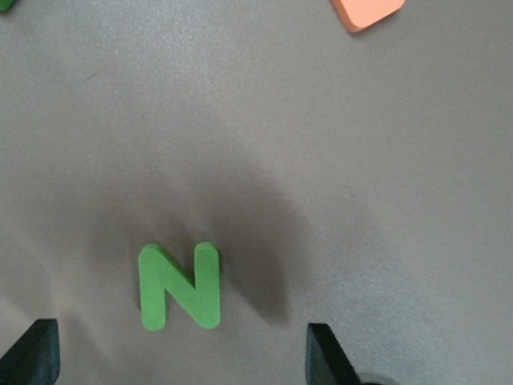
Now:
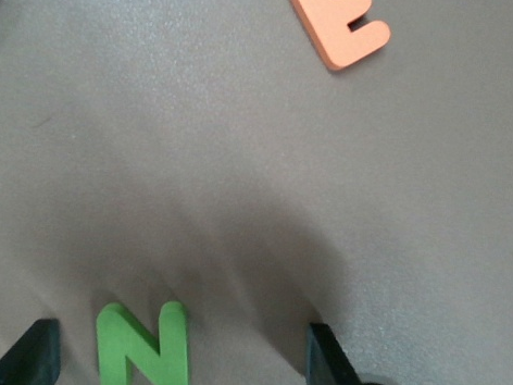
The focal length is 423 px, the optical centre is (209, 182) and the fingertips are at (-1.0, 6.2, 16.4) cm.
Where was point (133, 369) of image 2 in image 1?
[171, 300]
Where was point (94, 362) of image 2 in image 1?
[134, 296]
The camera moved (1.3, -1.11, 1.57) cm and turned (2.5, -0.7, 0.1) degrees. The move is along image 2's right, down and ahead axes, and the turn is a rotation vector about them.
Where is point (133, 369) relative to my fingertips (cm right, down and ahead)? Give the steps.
Same point in image 1: (171, 300)
Lens distortion: small
With the camera's turn undone = (171, 300) rotated by (-2.5, 0.7, -0.1) degrees = (176, 320)
Disparity in y = 320 - 369 = -49 px
Pixels from centre = 320 - 182 = 138 px
Depth = (focal length × move down - pixels from centre × move ahead) / disparity = (423 × (-1.11) - 138 × 1.57) / (-49) = (-469.53 - 216.66) / (-49) = -686.19 / (-49) = 14.0 cm
Right of the camera = (x - centre x) × depth / focal length = (133 - 209) × 14.0 / 423 = -2.5 cm
Down from the camera = (y - centre y) × depth / focal length = (369 - 182) × 14.0 / 423 = 6.2 cm
Offset = (right, down, depth) - fingertips = (-2.5, 6.2, 14.0) - (-1.0, 6.2, 16.4) = (-1.5, 0.0, -2.4) cm
Between the fingers? yes
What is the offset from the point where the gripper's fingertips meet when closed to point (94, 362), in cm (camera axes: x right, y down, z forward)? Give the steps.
Same point in image 1: (134, 296)
Lens distortion: small
With the camera's turn undone = (134, 296) rotated by (-2.5, 0.7, -0.1) degrees = (139, 316)
Disparity in y = 316 - 362 = -46 px
Pixels from centre = 316 - 182 = 134 px
Depth = (focal length × move down - pixels from centre × move ahead) / disparity = (423 × (-1.11) - 134 × 1.57) / (-46) = (-469.53 - 210.38) / (-46) = -679.91 / (-46) = 14.8 cm
Right of the camera = (x - centre x) × depth / focal length = (94 - 209) × 14.8 / 423 = -4.0 cm
Down from the camera = (y - centre y) × depth / focal length = (362 - 182) × 14.8 / 423 = 6.3 cm
Offset = (right, down, depth) - fingertips = (-4.0, 6.3, 14.8) - (-1.0, 6.2, 16.4) = (-3.0, 0.1, -1.6) cm
Between the fingers? maybe
